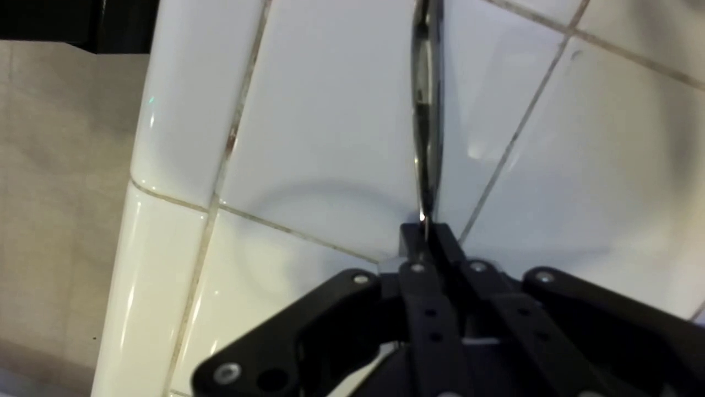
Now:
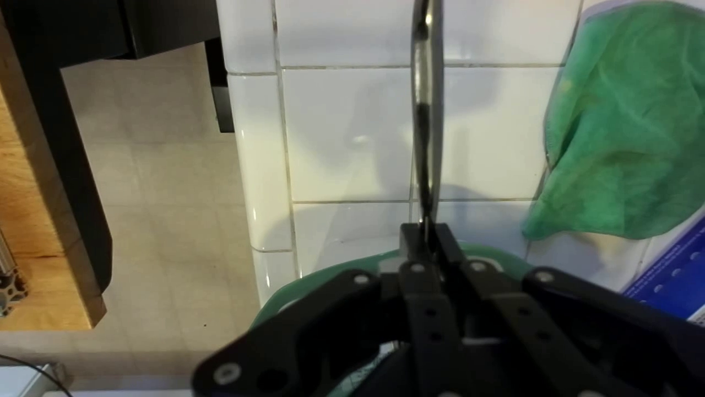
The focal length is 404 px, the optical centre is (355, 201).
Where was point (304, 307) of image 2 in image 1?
on the gripper
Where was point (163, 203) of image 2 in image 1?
[101, 193]
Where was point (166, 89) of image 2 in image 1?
hidden
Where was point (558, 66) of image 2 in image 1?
hidden
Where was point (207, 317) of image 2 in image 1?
[100, 330]
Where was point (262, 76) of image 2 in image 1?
[183, 212]
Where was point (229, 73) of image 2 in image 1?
[131, 185]
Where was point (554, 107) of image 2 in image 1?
out of view
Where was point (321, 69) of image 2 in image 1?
[281, 237]
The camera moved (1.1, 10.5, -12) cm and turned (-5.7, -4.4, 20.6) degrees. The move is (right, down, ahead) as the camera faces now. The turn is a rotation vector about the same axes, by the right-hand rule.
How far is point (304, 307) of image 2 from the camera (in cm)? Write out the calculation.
Match in image 1: it moves with the camera, so can't triangulate
Estimated depth ~ 10.7 cm
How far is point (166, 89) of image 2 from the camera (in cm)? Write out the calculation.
Match in image 1: hidden, so can't triangulate
Estimated depth ~ 122.4 cm
